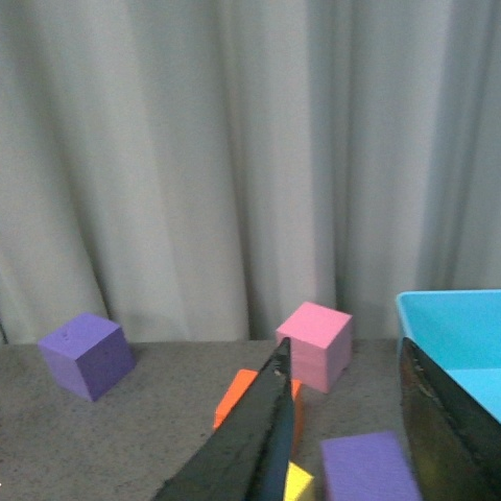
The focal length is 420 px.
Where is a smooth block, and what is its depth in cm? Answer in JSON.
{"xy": [88, 357], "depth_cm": 41.6}
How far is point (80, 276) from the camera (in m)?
0.465
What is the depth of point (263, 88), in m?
0.405
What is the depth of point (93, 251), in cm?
48.0
